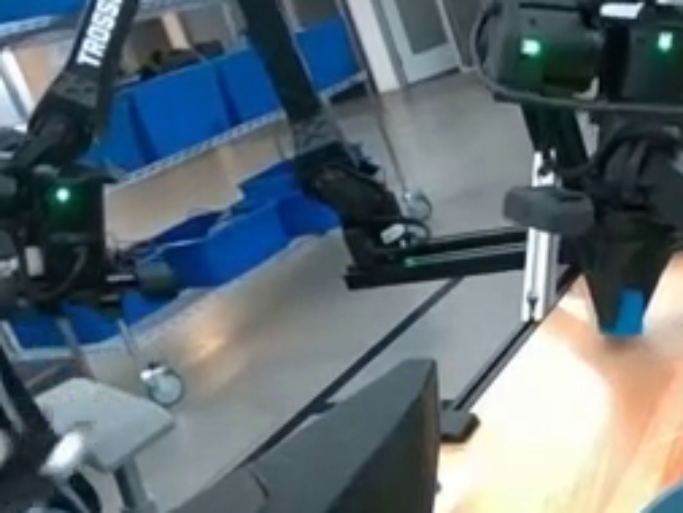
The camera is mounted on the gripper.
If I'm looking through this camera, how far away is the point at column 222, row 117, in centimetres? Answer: 346.6 centimetres
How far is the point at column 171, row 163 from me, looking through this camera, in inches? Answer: 131.9 inches
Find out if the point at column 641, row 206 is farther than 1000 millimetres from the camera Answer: Nope
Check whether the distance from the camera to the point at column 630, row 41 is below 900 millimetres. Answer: Yep
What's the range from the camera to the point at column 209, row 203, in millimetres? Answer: 3752 millimetres
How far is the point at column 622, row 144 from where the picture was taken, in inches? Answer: 21.0 inches
